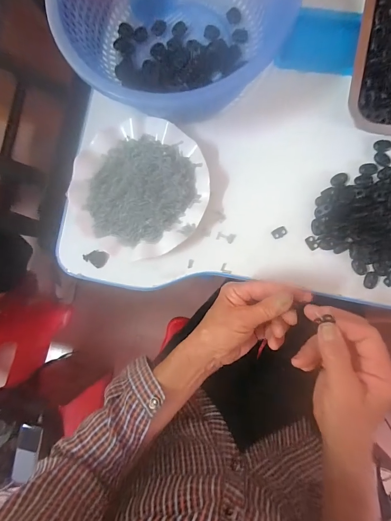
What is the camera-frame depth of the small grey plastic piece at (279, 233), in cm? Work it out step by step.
Opposite edges: (272, 236), (286, 229)
True size across the line of sight ≈ 2.2 cm
Size in the image = sqrt((286 - 272)^2 + (236 - 229)^2) = 16 px
Focal length ≈ 300 px
Depth = focal length * true size / size in the image = 300 * 2.2 / 16 = 41.2 cm
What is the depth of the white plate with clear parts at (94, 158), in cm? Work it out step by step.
Opposite edges: (138, 116), (138, 260)
True size across the line of sight ≈ 19.4 cm
Size in the image = 260 - 116 = 144 px
Depth = focal length * true size / size in the image = 300 * 19.4 / 144 = 40.4 cm
